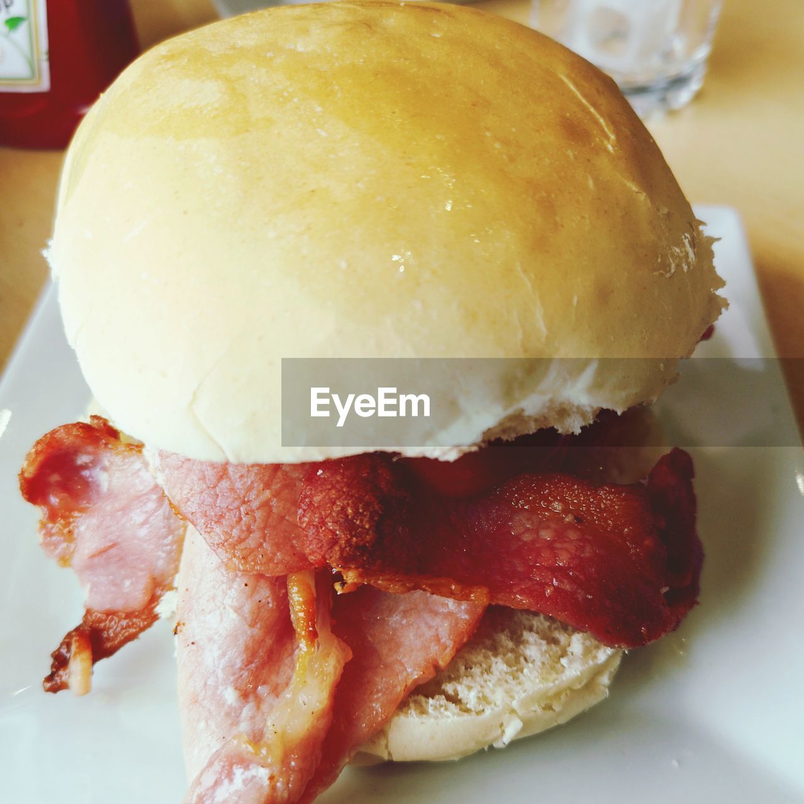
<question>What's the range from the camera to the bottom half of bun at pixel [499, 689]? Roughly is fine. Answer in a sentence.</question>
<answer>The distance between the camera and the bottom half of bun at pixel [499, 689] comes out to 20cm.</answer>
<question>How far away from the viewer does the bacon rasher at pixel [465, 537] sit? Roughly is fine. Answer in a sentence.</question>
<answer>The range from the camera to the bacon rasher at pixel [465, 537] is 20cm.</answer>
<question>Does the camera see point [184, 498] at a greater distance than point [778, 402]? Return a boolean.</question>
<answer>False</answer>
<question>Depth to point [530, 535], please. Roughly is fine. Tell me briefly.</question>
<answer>The camera sees point [530, 535] at a depth of 20cm.</answer>
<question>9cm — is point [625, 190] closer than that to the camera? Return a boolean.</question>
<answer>False</answer>
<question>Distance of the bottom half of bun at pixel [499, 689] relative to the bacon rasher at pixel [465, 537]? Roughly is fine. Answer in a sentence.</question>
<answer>The distance of the bacon rasher at pixel [465, 537] from the bottom half of bun at pixel [499, 689] is about 3cm.</answer>
